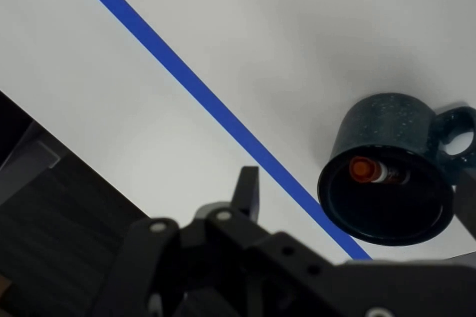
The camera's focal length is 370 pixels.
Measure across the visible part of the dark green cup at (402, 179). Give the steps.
Physical span ≈ 12.2 cm
Edges: (376, 243), (431, 109)
Span in the image = sqrt((431 - 376)^2 + (243 - 109)^2) = 145 px
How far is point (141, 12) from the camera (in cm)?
35.9
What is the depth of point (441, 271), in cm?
9.3
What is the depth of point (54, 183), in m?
2.251
